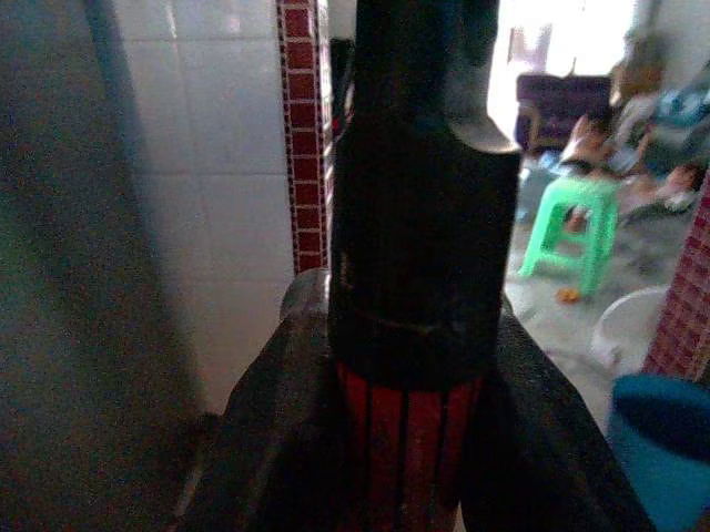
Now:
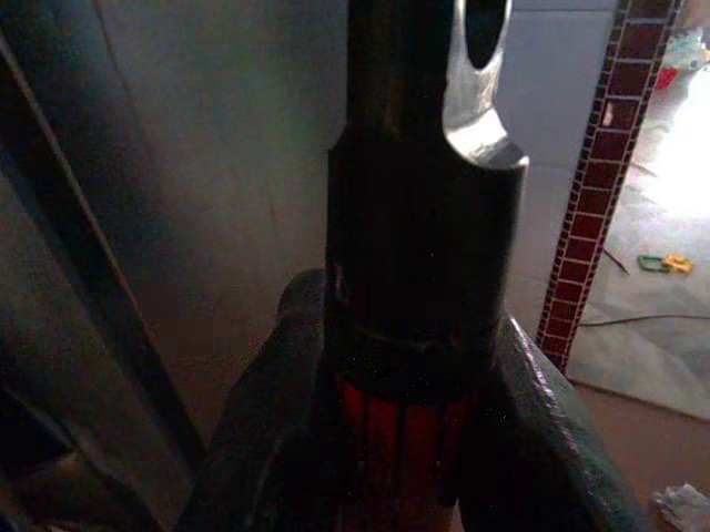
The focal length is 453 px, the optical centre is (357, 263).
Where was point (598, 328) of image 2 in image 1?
hidden
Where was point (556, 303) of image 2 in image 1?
hidden
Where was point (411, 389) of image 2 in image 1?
on the gripper
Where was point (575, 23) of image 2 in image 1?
[256, 193]
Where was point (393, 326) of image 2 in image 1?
on the gripper
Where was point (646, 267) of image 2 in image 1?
hidden
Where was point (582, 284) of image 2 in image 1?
hidden
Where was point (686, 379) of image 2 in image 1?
hidden
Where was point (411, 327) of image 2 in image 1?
on the gripper
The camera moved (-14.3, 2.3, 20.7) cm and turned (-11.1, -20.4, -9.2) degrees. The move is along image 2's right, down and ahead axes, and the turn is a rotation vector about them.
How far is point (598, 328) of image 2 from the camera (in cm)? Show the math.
Same point in image 1: hidden, so can't triangulate
Estimated depth ≈ 106.6 cm
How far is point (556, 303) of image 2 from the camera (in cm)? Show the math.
Same point in image 1: hidden, so can't triangulate
Estimated depth ≈ 85.5 cm
